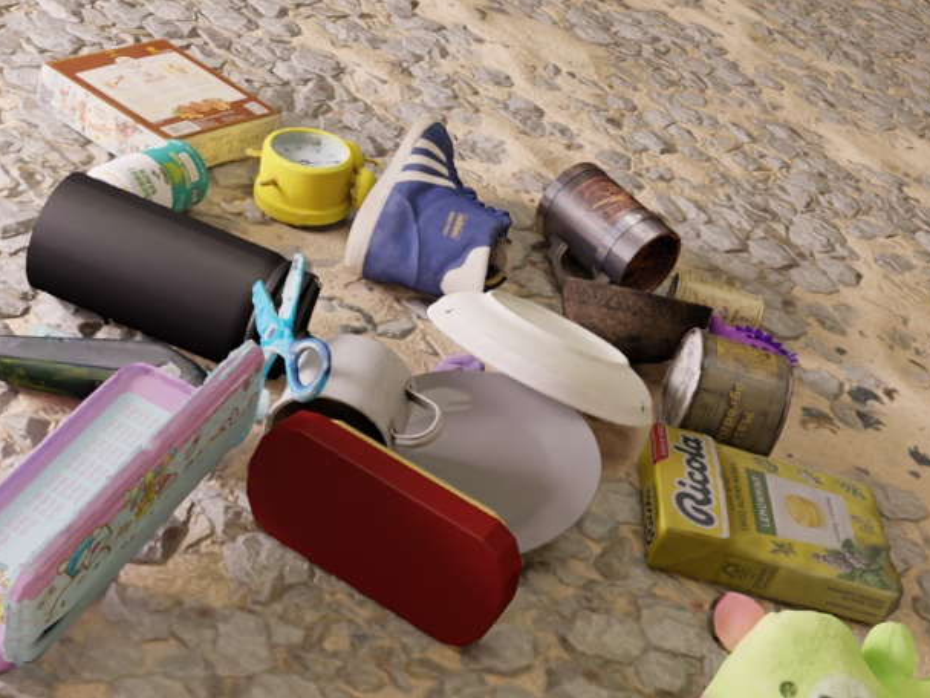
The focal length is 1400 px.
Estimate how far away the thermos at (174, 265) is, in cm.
95.4
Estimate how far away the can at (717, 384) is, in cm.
104.9
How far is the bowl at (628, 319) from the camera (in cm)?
111.4
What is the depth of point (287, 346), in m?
0.85
